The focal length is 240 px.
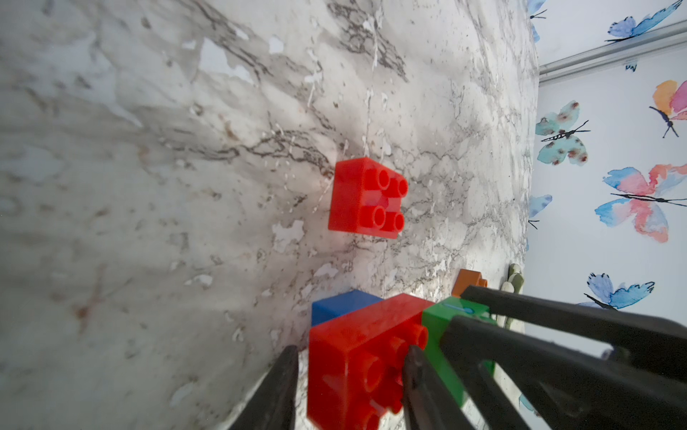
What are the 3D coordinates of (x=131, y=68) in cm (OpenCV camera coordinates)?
(-5.5, -3.6, 6.2)

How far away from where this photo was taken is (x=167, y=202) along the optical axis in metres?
0.068

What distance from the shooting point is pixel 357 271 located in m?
0.127

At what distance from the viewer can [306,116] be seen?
0.100 metres

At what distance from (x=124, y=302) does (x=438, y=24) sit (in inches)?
9.10

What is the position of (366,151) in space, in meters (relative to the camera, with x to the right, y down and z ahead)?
(0.010, -0.034, 0.128)

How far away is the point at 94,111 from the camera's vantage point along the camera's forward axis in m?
0.058

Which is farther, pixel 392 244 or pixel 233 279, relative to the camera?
pixel 392 244

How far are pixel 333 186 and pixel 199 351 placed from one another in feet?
0.248

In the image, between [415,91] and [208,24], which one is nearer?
[208,24]

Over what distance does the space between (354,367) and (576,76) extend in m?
0.834

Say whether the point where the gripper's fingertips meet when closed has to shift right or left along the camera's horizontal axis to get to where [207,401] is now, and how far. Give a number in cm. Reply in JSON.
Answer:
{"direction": "left", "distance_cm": 4.5}

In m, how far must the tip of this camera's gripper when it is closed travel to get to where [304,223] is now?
0.052

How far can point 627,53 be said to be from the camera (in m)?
0.517

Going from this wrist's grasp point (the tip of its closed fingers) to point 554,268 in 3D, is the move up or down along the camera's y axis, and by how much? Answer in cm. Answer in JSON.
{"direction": "down", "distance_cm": 6.3}

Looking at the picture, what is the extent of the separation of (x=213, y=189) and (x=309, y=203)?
3.7 centimetres

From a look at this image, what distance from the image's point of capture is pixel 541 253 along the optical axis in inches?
24.23

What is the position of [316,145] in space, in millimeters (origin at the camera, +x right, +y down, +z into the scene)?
(-13, -30, 104)

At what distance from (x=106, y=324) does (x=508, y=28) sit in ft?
1.511

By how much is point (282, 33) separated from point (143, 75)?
0.050 meters

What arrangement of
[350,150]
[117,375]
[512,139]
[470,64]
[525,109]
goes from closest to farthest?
[117,375], [350,150], [470,64], [512,139], [525,109]

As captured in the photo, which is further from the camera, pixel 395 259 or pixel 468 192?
pixel 468 192

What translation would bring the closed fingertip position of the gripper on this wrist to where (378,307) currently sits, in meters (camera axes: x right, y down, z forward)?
(0.013, -0.017, 0.001)

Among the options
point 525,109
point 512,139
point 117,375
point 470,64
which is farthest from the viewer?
point 525,109

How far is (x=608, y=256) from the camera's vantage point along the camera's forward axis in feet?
1.747

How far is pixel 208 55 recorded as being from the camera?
7.4cm

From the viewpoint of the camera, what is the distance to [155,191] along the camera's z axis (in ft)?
0.218
